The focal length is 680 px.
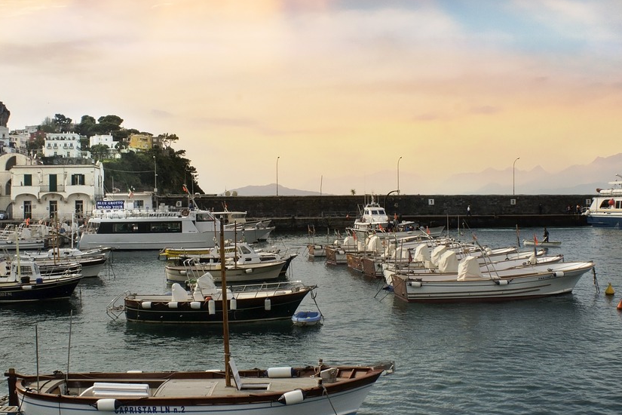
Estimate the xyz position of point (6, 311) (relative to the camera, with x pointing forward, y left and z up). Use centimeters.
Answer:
(3488, 1571, -535)

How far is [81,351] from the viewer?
86.1 ft

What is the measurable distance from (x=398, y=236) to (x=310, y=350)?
29.3 meters

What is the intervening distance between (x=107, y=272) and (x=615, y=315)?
36.0 metres

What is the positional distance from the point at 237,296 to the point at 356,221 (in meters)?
43.6

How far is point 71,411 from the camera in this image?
55.2 ft

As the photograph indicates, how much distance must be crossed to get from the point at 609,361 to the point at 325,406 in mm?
12289

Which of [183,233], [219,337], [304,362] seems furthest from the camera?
[183,233]

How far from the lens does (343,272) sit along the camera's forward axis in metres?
50.7

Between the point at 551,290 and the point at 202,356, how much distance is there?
65.8ft

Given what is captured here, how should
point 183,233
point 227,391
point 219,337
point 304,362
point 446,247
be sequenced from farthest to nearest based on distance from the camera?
1. point 183,233
2. point 446,247
3. point 219,337
4. point 304,362
5. point 227,391

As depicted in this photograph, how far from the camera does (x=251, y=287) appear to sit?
33765 mm

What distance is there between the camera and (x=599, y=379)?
21867mm

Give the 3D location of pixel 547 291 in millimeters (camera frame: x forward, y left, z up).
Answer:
(36296, -12491, -4445)

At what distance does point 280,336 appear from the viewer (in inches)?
1137

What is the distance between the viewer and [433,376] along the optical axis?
22219mm

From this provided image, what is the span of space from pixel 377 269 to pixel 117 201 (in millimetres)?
37784

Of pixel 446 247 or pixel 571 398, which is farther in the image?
pixel 446 247

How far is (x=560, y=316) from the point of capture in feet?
105

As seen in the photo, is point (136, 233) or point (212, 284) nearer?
point (212, 284)

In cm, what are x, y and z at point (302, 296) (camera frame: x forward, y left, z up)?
(3074, 38, -403)

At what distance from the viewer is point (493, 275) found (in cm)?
3591

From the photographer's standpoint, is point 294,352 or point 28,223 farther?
point 28,223
